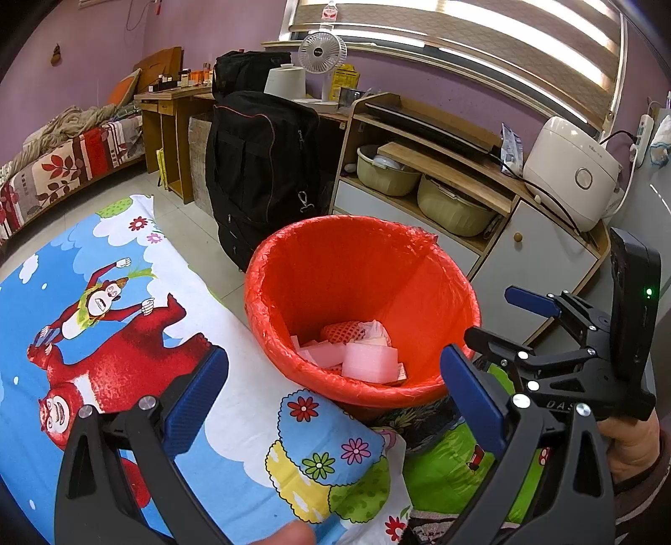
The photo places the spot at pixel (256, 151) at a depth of 0.661 m.
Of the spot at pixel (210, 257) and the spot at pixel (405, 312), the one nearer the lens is the spot at pixel (405, 312).
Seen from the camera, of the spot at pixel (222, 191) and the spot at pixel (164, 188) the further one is the spot at pixel (164, 188).
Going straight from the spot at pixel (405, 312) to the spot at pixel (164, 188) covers 1.881 m.
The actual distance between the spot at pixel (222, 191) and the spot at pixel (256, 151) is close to 0.267 m.
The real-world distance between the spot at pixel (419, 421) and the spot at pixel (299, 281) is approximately 0.297 m.
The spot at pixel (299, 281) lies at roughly 0.354 m from the camera.
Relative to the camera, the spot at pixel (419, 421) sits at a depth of 0.359 m.
